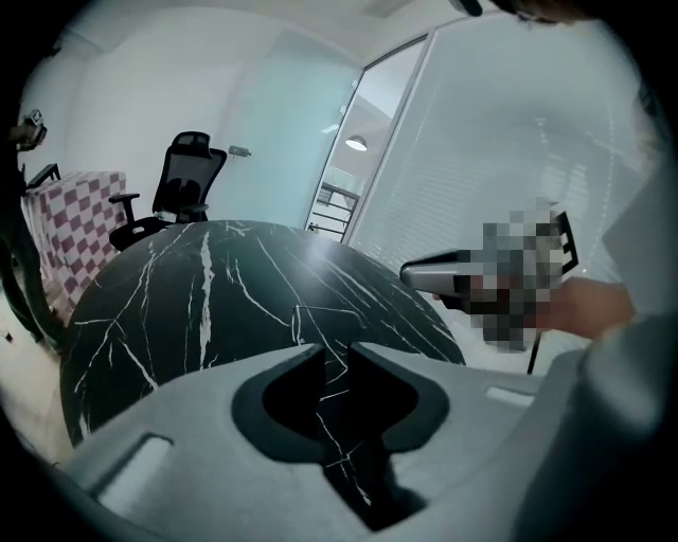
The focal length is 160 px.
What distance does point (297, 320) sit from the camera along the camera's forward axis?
24.4 cm

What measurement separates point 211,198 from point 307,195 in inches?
38.58

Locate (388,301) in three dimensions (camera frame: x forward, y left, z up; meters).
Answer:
(0.399, -0.129, -0.087)

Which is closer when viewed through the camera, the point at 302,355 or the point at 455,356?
the point at 302,355

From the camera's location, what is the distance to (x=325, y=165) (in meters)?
1.547

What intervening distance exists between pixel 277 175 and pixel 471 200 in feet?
5.214

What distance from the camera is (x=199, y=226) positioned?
1.248 feet

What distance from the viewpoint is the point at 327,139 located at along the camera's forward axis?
4.608 feet

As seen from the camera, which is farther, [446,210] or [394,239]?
[394,239]

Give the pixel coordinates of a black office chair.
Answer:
[185,181]

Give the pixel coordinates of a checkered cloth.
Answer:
(74, 234)

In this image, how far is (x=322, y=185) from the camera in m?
1.925

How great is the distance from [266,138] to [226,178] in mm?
528

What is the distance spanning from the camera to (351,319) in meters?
0.292

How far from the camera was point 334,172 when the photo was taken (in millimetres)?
2612

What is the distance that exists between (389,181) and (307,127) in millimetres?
1207

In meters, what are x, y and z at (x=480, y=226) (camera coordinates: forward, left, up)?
(0.412, -0.462, 0.135)

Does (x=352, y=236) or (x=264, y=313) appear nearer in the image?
(x=264, y=313)

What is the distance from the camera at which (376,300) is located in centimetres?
38.3
